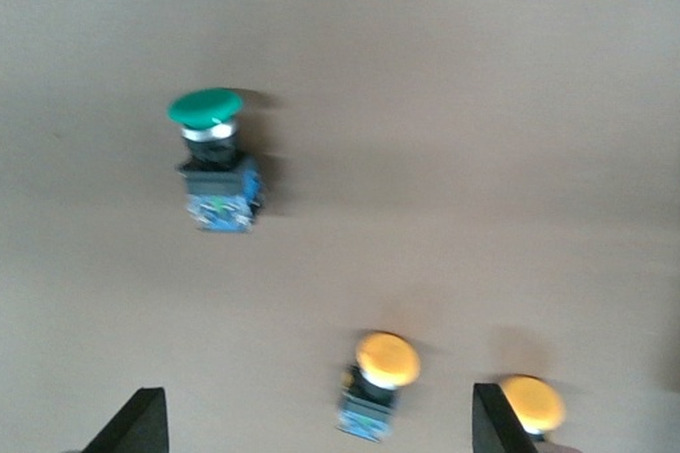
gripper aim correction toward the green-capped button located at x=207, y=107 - Left: 6.9 centimeters, up: 10.2 centimeters.
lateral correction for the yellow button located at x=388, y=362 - Right.
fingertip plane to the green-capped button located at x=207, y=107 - 12.1 centimeters.
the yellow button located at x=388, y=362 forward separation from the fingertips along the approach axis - 17.0 centimeters.
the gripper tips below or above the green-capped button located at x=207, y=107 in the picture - Below.
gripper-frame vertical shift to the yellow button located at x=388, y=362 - Down: 5.8 centimeters.
